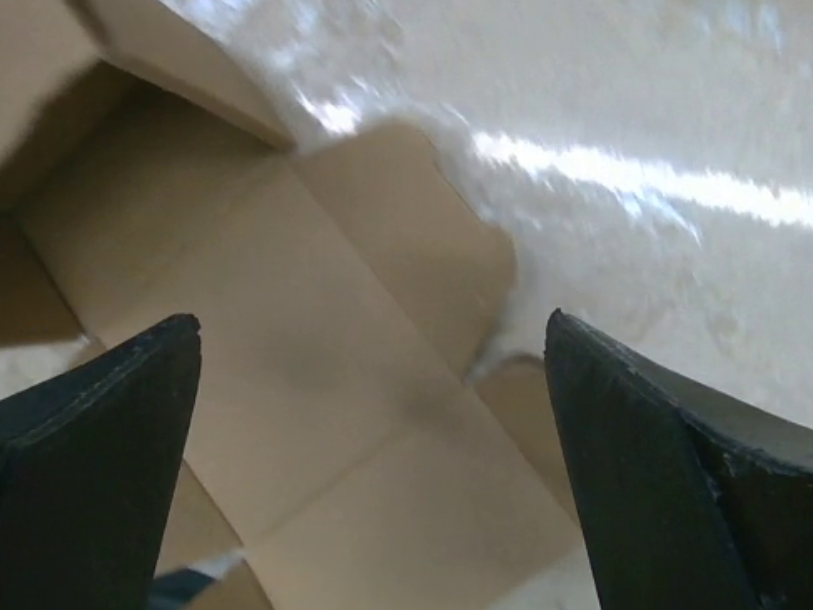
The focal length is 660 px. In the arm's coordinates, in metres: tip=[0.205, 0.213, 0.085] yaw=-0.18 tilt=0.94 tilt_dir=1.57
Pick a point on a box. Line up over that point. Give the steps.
Box: pixel (59, 167)
Spot straight below the gripper: (428, 311)
Error right in the picture ≈ -0.145 m
Error up in the picture ≈ 0.055 m
Picture right, in the arm's axes = (cos(yaw), sin(yaw)) = (cos(-0.18), sin(-0.18)) = (0.984, -0.179)
Picture up, in the arm's axes = (-sin(yaw), cos(yaw)) = (0.179, 0.984)
Move = error right × picture right + error up × picture up = -0.145 × (0.984, -0.179) + 0.055 × (0.179, 0.984) = (-0.133, 0.080) m
Target = tip + move = (0.205, 0.213) + (-0.133, 0.080) = (0.072, 0.293) m
Distance to move = √((-0.133)² + 0.080²) = 0.155 m
Lined up before moving (within 0.02 m)? 0.155 ≥ 0.02, so no
